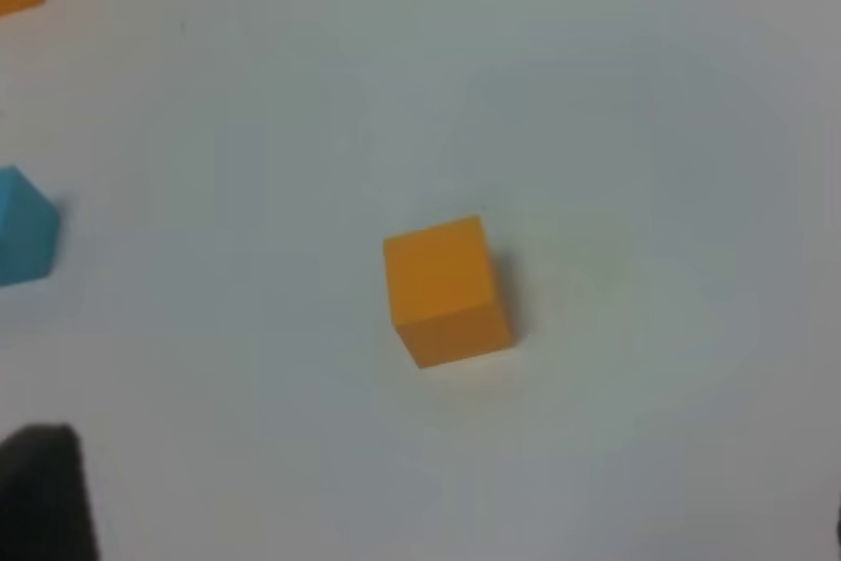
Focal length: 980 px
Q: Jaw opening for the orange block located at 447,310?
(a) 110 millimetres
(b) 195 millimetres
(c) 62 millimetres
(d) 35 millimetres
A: (d)
